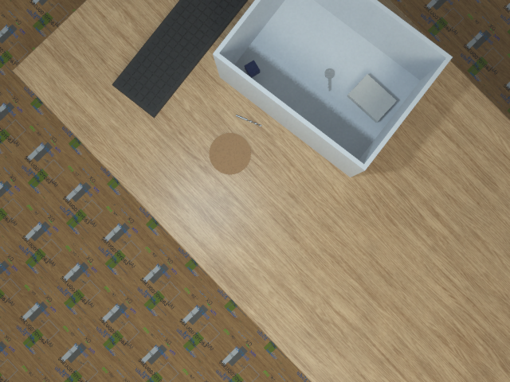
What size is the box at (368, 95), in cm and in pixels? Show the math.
Physical size: about 9.3 cm
Opposite edges: (357, 85), (386, 111)
Size in pixels = sqrt((386 - 357)^2 + (111 - 85)^2) = 39 px
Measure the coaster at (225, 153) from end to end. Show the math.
Physical size: about 10.0 cm
Opposite edges: (209, 153), (250, 153)
Size in pixels = 250 - 209 = 41 px
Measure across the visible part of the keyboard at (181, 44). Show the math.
Physical size: about 13.1 cm
Opposite edges: (158, 26), (200, 59)
Size in pixels = sqrt((200 - 158)^2 + (59 - 26)^2) = 53 px
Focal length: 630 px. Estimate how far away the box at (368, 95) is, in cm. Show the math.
Depth = focal length * physical size / size in pixels = 630 * 9.3 / 39 = 150.2 cm
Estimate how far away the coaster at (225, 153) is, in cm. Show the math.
Depth = focal length * physical size / size in pixels = 630 * 10.0 / 41 = 153.7 cm
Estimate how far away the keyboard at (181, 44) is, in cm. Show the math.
Depth = focal length * physical size / size in pixels = 630 * 13.1 / 53 = 155.7 cm
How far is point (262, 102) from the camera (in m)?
1.426
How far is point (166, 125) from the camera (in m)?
1.533
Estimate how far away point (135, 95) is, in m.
1.520
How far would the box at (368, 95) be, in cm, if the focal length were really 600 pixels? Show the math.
Depth = focal length * physical size / size in pixels = 600 * 9.3 / 39 = 143.1 cm
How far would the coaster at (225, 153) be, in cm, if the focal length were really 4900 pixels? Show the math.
Depth = focal length * physical size / size in pixels = 4900 * 10.0 / 41 = 1195.1 cm
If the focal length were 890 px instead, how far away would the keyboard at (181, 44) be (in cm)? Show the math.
Depth = focal length * physical size / size in pixels = 890 * 13.1 / 53 = 220.0 cm
